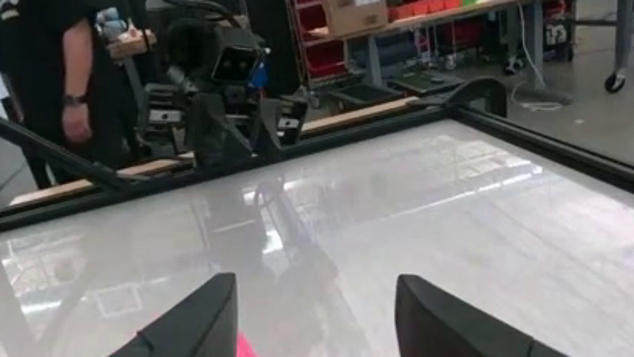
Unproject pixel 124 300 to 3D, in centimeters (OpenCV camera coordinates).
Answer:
(-17.4, 11.0, 43.4)

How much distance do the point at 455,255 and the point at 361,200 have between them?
0.492ft

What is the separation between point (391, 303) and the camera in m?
0.370

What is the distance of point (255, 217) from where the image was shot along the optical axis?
553mm

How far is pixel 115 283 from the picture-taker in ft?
1.532

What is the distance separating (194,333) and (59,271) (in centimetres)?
51.1

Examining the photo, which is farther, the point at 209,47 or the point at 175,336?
the point at 209,47

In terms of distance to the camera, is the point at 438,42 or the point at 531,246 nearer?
the point at 531,246

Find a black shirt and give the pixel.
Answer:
[30,33]

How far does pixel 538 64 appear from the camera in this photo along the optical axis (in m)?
3.314

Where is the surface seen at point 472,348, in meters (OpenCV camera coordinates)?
(0.022, 0.025, 0.074)

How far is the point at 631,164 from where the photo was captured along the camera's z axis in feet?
1.598

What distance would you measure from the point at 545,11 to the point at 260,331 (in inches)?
148.10

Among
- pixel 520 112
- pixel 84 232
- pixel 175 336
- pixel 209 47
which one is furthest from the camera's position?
pixel 520 112

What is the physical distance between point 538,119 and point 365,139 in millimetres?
2472

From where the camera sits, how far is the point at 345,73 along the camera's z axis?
3.607 m

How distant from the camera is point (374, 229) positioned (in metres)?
0.482

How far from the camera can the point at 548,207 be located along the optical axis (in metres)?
0.465
